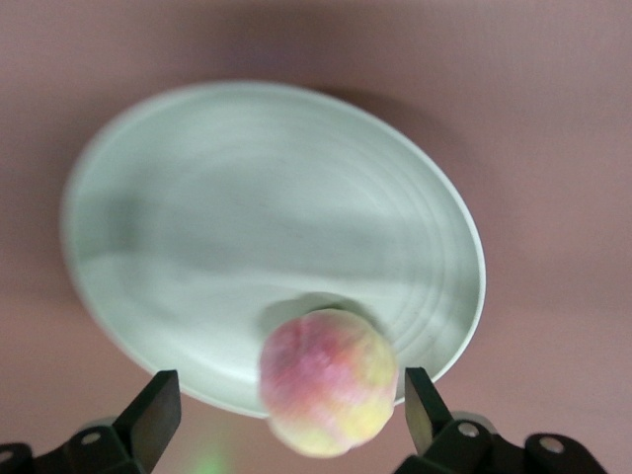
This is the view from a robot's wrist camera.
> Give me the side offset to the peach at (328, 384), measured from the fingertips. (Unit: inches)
For the peach at (328, 384): 0.6 inches to the right.
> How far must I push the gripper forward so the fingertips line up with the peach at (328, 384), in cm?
Still 1.4 centimeters.
